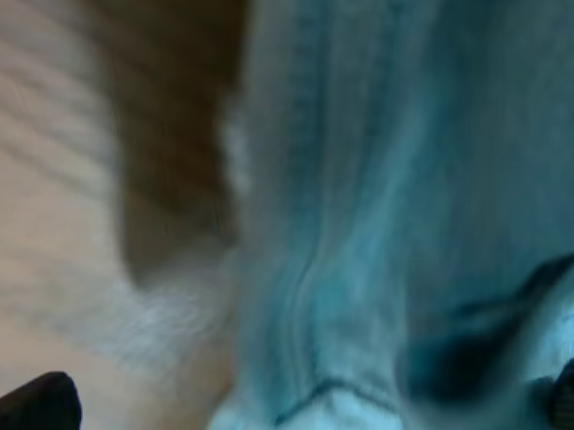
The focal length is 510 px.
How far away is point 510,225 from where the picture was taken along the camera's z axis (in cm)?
9.1

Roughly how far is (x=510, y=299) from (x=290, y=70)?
61 mm

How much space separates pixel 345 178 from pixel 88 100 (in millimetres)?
48

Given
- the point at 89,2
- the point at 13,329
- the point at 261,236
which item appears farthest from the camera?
the point at 13,329

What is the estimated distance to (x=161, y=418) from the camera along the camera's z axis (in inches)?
5.64

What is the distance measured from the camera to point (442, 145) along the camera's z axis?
8.6 cm

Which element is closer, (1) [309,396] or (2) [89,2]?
(2) [89,2]

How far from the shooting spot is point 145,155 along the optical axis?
9.7 centimetres

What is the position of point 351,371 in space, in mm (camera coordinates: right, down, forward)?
(15, 36, 115)

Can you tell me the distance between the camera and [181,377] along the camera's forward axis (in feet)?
0.43

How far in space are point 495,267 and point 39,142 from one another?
0.09 meters

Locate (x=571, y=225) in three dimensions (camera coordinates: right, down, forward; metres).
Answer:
(0.052, 0.002, 0.090)

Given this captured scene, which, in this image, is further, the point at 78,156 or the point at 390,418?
the point at 390,418

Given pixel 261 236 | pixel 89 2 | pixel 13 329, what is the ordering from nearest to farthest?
1. pixel 89 2
2. pixel 261 236
3. pixel 13 329

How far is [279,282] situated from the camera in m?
0.11

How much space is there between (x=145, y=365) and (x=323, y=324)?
0.167ft

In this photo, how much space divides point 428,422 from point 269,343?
1.61 inches

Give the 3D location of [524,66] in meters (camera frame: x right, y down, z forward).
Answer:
(0.038, -0.023, 0.077)

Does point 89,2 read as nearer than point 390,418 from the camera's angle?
Yes

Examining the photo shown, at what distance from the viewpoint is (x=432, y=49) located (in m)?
0.08

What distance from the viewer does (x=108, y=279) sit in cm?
11.6

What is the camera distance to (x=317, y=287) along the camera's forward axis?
4.15 inches
